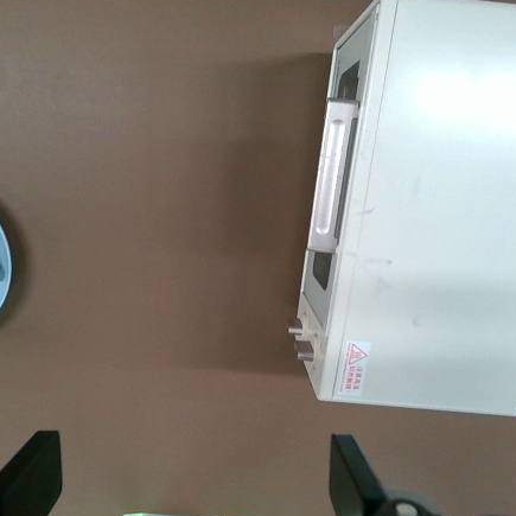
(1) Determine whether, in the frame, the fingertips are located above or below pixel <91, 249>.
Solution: Below.
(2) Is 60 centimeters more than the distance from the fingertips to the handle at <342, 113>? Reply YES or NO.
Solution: YES.
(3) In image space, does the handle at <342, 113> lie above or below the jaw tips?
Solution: Above.
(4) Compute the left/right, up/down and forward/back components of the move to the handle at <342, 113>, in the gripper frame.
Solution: Right 10.1 centimeters, then up 16.2 centimeters, then forward 25.7 centimeters.
